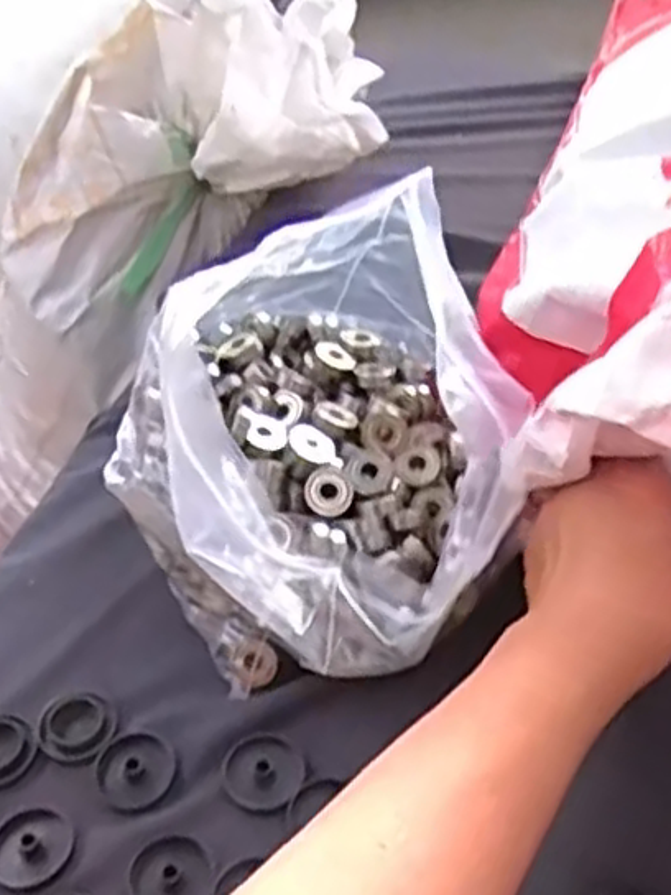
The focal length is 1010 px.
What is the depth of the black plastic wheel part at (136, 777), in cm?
42.8
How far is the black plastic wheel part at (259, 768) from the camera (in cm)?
42.6
